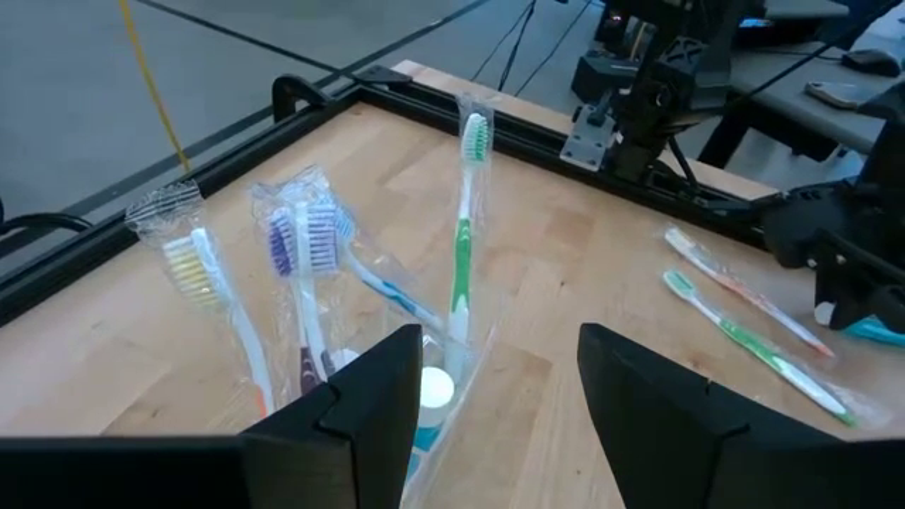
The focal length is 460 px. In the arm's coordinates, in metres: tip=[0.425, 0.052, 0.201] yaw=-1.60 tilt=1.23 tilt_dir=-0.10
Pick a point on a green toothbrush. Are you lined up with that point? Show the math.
Green toothbrush: pixel (680, 283)
Going straight down, the gripper lands: below the picture
Error right in the picture ≈ 0.249 m
Error up in the picture ≈ 0.259 m
Picture right, in the arm's axes = (cos(yaw), sin(yaw)) = (cos(-1.60), sin(-1.60)) = (-0.029, -1.000)
Picture up, in the arm's axes = (-sin(yaw), cos(yaw)) = (1.000, -0.029)
Move = error right × picture right + error up × picture up = 0.249 × (-0.029, -1.000) + 0.259 × (1.000, -0.029) = (0.252, -0.257) m
Goal = tip + move = (0.425, 0.052) + (0.252, -0.257) = (0.677, -0.205) m
Distance to move = √(0.252² + (-0.257)²) = 0.360 m
Lined up (within 0.02 m)? 0.360 ≥ 0.02, so no
